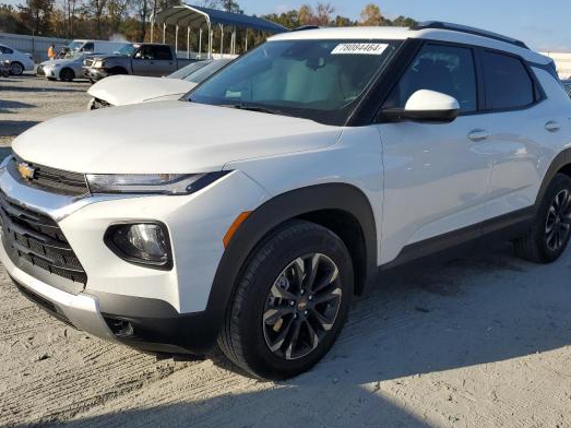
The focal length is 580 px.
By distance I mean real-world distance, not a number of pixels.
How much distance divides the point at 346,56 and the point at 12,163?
202 centimetres

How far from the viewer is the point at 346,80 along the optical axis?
343cm

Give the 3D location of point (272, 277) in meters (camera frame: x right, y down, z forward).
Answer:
(-0.06, 0.30, 2.75)

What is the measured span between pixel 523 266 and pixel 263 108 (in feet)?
9.67

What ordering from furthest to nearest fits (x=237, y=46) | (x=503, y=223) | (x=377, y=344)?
(x=237, y=46), (x=503, y=223), (x=377, y=344)

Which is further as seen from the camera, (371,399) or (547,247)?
(547,247)

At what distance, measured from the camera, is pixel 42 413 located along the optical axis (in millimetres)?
2731

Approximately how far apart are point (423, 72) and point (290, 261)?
1579 mm

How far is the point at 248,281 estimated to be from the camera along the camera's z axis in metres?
2.68

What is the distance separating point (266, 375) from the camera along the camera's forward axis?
2950 mm

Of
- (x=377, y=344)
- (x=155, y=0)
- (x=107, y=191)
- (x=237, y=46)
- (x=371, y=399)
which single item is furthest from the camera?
(x=155, y=0)

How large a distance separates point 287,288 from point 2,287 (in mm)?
2252

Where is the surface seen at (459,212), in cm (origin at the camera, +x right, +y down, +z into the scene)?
(115, -1, 382)

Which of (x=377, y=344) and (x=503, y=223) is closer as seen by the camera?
(x=377, y=344)

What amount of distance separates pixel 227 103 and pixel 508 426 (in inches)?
94.8

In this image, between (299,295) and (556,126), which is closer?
(299,295)

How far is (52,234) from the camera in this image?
2.58m

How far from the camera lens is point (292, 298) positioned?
2.92 meters

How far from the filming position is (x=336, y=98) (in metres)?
3.33

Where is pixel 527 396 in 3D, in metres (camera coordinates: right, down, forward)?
(1.27, 0.96, 3.03)

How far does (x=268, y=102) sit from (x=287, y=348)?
1481 mm

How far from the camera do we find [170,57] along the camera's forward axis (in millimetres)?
22594

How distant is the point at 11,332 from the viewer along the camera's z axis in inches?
136
